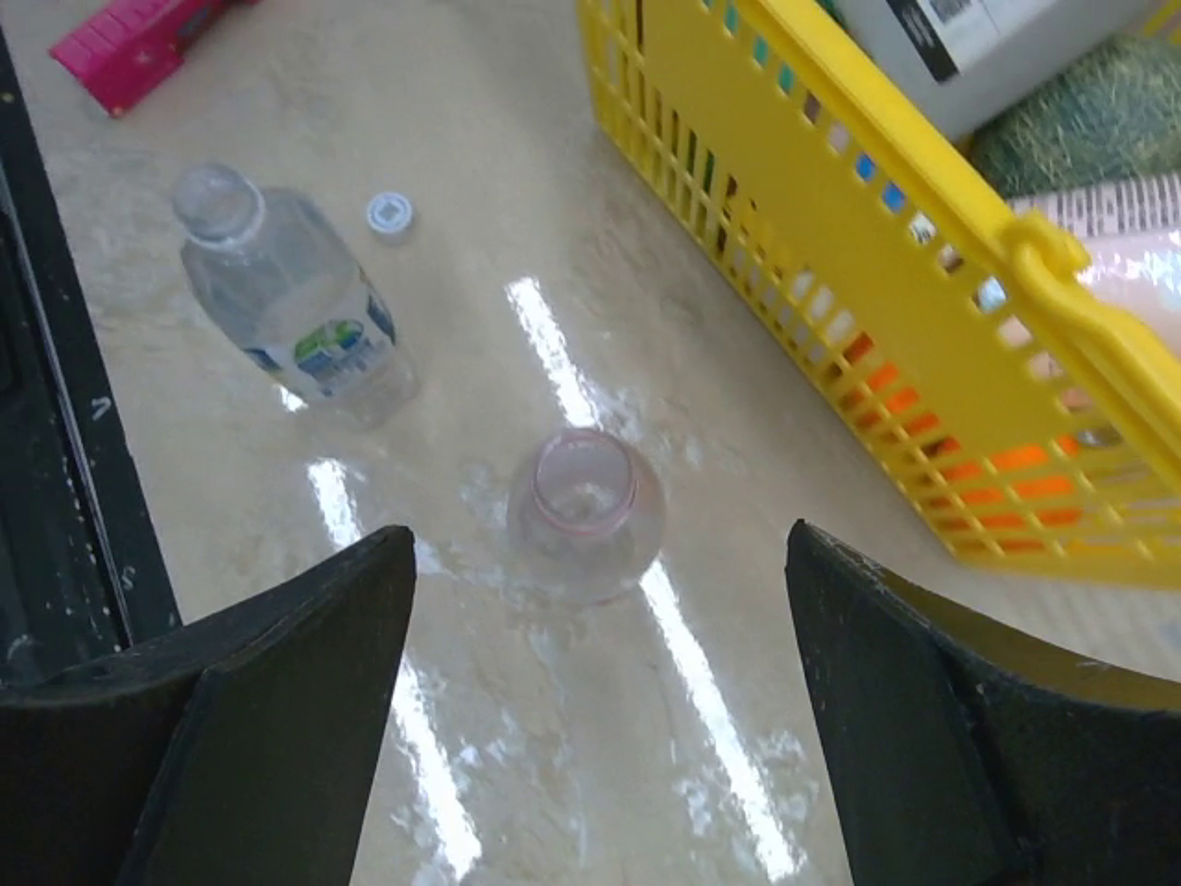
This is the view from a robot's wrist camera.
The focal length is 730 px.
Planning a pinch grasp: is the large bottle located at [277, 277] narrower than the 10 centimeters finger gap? Yes.
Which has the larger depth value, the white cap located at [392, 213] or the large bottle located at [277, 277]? The white cap.
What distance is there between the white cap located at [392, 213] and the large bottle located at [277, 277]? 7.7 inches.
